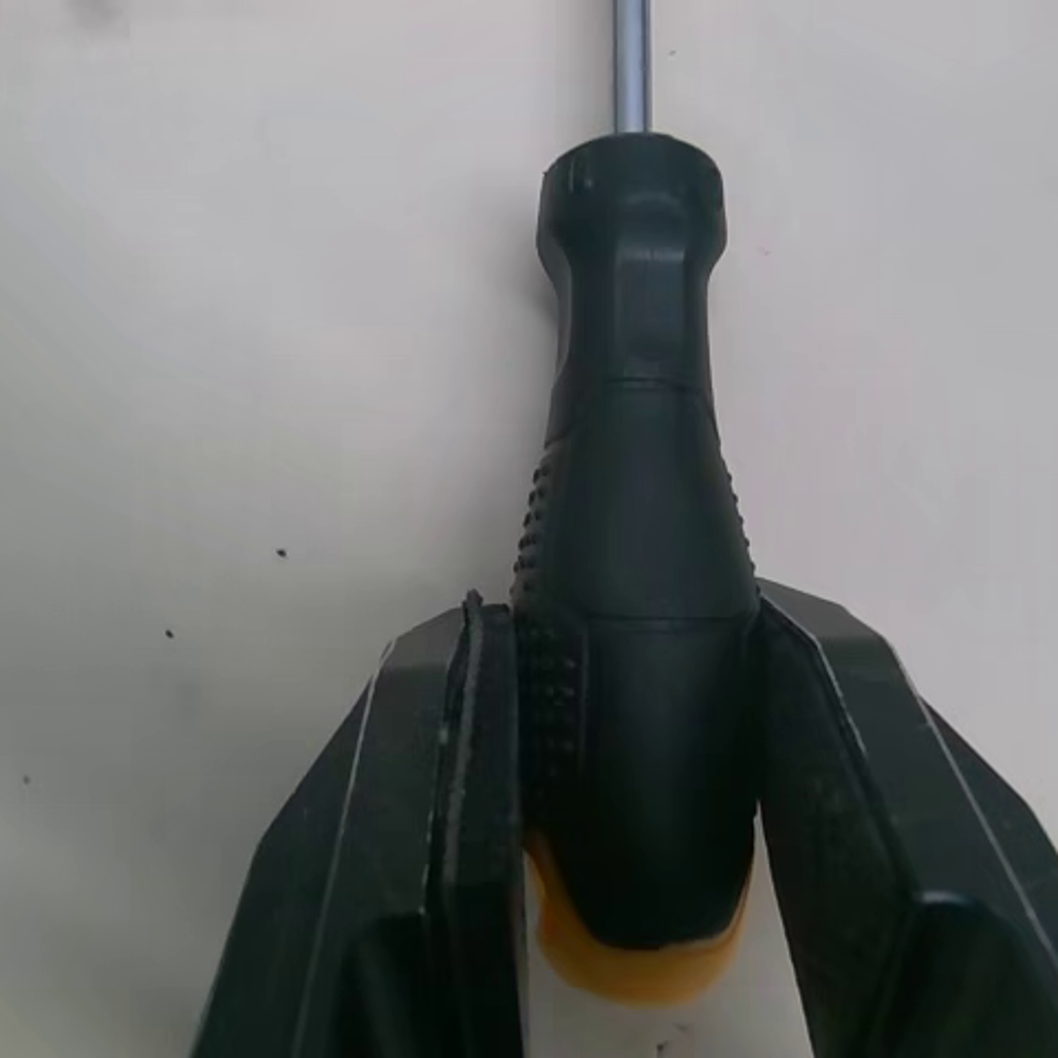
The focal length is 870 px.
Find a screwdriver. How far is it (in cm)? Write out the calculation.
Location: (633, 571)
Edge pixels: (530, 501), (735, 501)
Size in the image = 735 − 530 = 205 px
Actual size ≈ 2.0 cm
Distance = focal length × actual size / size in the image = 870 × 2.0 / 205 = 8.5 cm
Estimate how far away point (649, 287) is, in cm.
8.8
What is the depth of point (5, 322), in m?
0.109
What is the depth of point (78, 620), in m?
0.102
